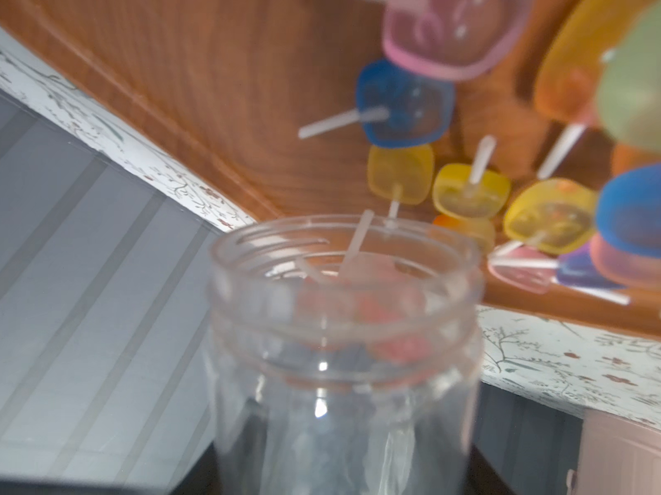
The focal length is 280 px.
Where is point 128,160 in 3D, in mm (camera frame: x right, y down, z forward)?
(-169, -68, 237)

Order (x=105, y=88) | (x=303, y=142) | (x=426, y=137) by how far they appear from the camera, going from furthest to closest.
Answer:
(x=105, y=88) > (x=303, y=142) > (x=426, y=137)

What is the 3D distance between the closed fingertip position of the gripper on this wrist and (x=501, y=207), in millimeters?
81

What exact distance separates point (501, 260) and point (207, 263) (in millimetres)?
317

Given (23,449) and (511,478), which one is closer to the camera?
(23,449)

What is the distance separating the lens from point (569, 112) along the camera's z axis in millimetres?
52

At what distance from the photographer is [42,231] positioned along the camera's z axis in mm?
255

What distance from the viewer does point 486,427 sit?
0.518 m

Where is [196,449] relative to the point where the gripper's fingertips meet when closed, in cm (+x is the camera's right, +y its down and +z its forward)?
(-16.4, 17.8, 24.5)

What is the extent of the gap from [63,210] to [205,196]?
0.473 feet

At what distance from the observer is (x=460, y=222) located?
0.101 metres

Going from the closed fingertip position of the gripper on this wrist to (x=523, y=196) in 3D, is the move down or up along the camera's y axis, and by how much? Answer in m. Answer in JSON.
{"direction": "up", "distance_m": 0.064}

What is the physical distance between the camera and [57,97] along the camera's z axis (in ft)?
0.595

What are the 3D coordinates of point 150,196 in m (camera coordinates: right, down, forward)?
(-0.191, -0.051, 0.302)

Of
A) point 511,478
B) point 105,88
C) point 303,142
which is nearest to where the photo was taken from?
point 303,142

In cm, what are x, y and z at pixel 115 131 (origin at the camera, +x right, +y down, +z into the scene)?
(-14.4, -7.3, 19.0)

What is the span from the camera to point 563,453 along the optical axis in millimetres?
433

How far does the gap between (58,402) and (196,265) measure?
0.164 m

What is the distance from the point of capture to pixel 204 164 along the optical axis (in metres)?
0.154

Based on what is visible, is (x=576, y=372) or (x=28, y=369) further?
(x=28, y=369)

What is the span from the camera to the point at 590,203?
0.227 ft

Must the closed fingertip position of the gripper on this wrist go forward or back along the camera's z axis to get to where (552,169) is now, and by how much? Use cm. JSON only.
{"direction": "back", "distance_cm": 2.9}

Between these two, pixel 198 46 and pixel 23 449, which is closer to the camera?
pixel 198 46

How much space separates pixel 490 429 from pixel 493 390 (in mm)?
64

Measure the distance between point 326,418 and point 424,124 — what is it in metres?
0.078

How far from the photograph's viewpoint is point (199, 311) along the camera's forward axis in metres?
0.338

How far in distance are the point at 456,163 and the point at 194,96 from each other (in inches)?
3.93
